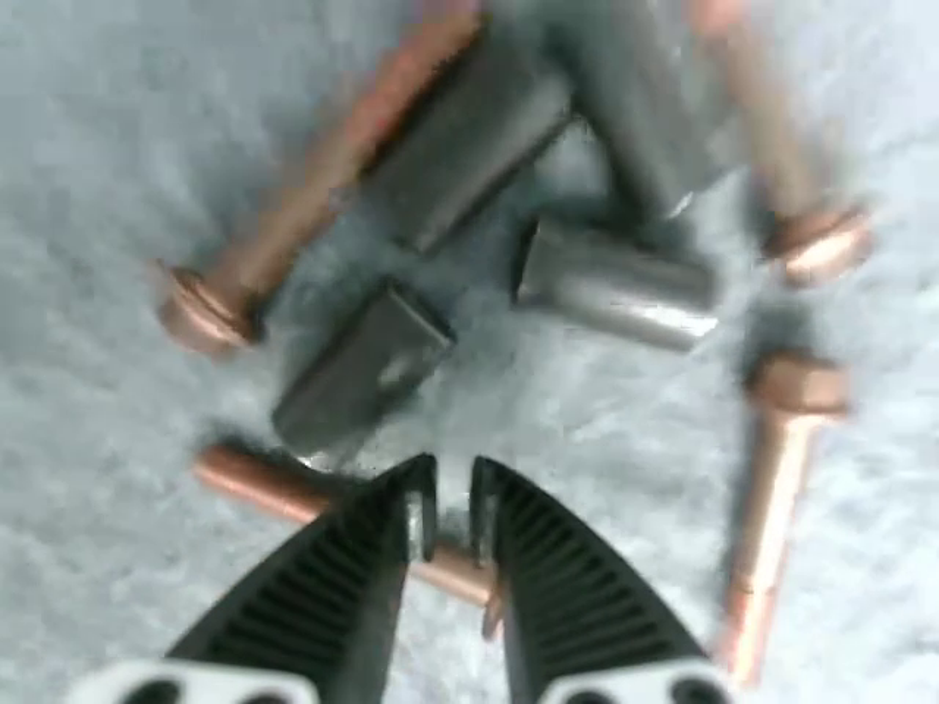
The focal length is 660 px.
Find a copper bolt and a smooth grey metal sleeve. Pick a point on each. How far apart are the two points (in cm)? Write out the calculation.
Copper bolt: at (800, 392), depth ≈ 12.3 cm
Smooth grey metal sleeve: at (581, 275), depth ≈ 11.7 cm
Offset in the image plane ≈ 4.7 cm
Depth offset = 12.3 − 11.7 = 0.6 cm
Straight-line distance = √(offset in the image plane² + depth offset²) = √(4.7² + 0.6²) = 4.7 cm
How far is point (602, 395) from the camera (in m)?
0.133
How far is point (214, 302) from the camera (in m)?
0.122
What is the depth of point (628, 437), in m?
0.135
